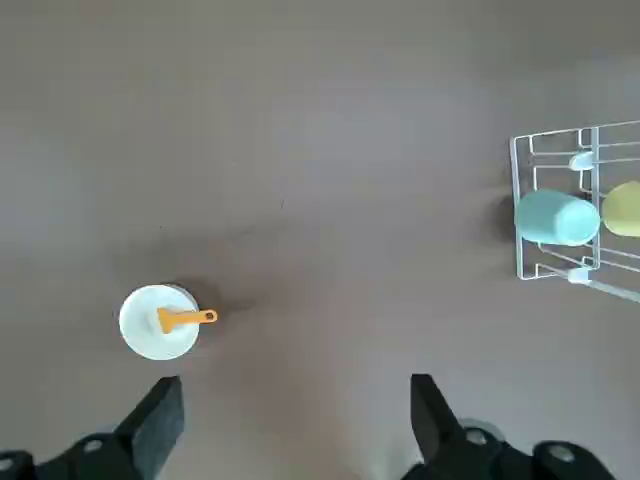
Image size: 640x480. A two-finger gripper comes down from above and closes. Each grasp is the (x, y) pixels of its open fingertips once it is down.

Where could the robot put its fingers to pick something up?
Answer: [[556, 250], [572, 188]]

